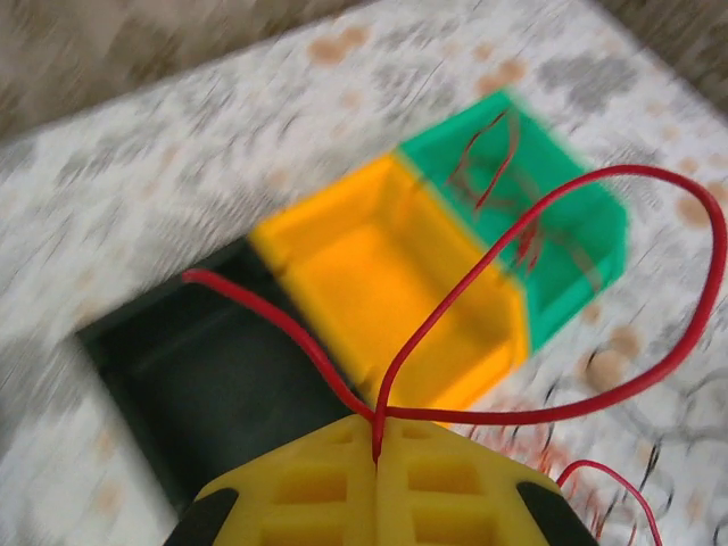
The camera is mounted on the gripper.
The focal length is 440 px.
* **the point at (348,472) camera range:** 2.7 in
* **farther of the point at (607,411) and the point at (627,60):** The point at (627,60)
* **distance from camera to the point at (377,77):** 17.9 in
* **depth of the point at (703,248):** 16.7 in
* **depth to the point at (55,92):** 15.1 in
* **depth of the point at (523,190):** 15.4 in
